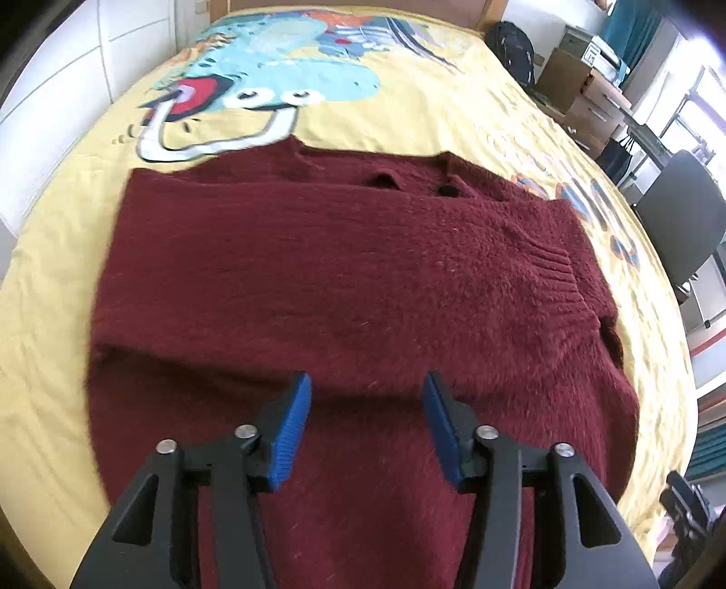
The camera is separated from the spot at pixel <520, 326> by 0.184 m.
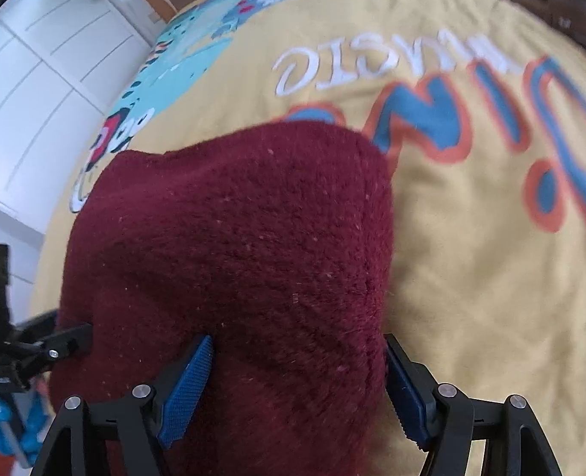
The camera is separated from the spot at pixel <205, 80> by 0.336 m.
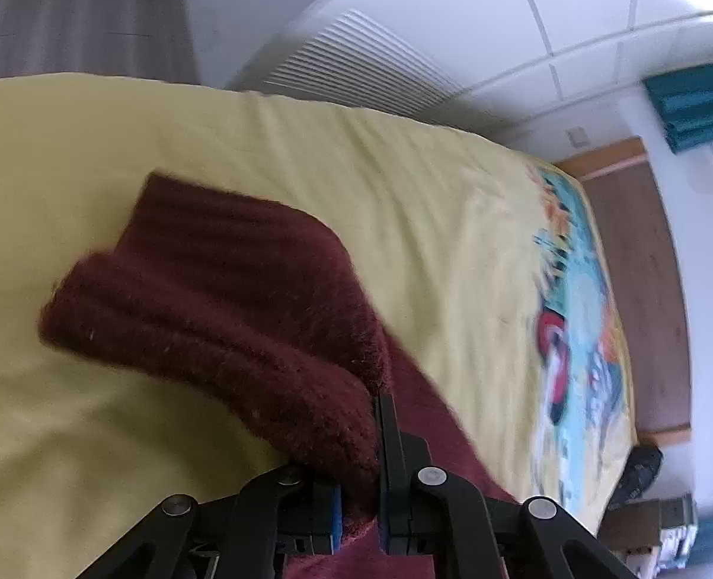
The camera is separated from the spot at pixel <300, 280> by 0.139 m.
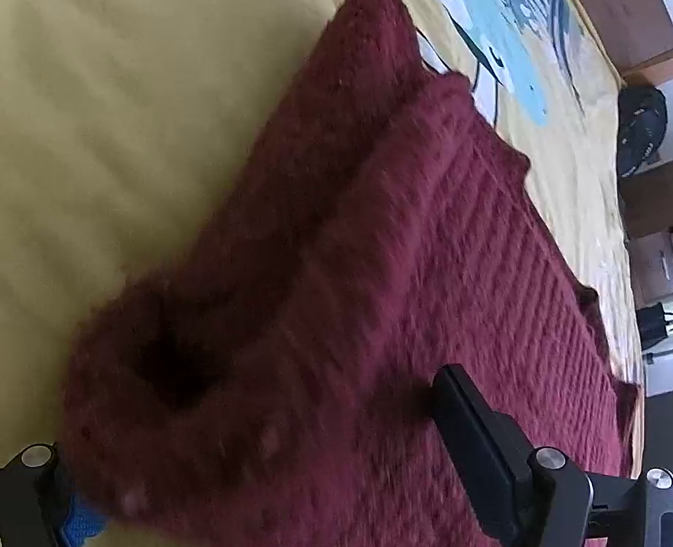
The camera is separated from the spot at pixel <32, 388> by 0.096 m.
